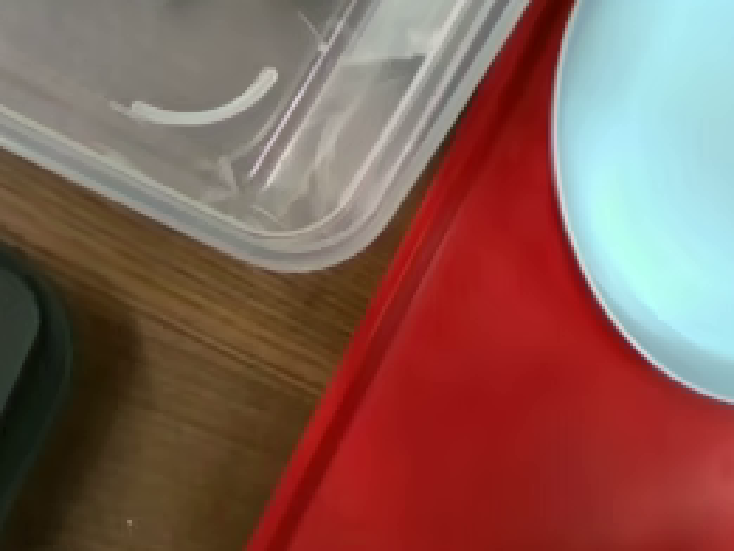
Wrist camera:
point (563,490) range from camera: 297 mm.
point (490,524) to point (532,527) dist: 15 mm.
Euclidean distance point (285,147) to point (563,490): 143 mm.
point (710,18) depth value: 288 mm.
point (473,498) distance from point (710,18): 175 mm.
